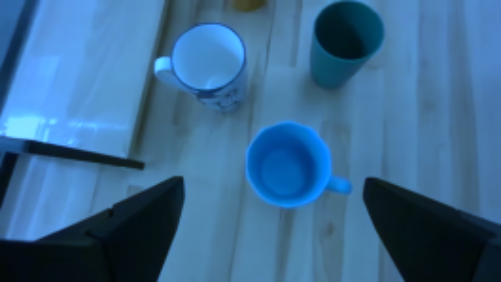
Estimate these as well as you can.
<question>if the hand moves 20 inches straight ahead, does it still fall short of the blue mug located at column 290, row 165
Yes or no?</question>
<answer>no</answer>
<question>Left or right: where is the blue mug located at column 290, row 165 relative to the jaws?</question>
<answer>right</answer>
